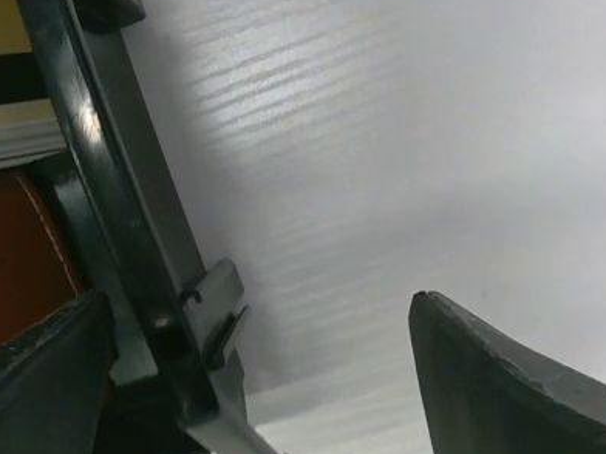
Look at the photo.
(1) What depth would a depth sensor at the camera report for pixel <36, 396>? (in centimetres) Roughly is fine. Reply in plain English.
Solution: The camera is 10 cm from pixel <36, 396>.
(2) What's the distance to pixel <585, 411> from the camera position? (in centimetres) Roughly is fine. Reply in plain English.
Solution: The camera is 8 cm from pixel <585, 411>.
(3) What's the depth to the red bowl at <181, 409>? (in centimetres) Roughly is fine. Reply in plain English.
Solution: I can't spot any red bowl.
(4) At which pixel can you see the bare white table, and how far away, in centimetres?
Solution: <572, 88>, 20 cm
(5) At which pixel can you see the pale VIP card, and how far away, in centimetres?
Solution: I don't see any pale VIP card in this image.
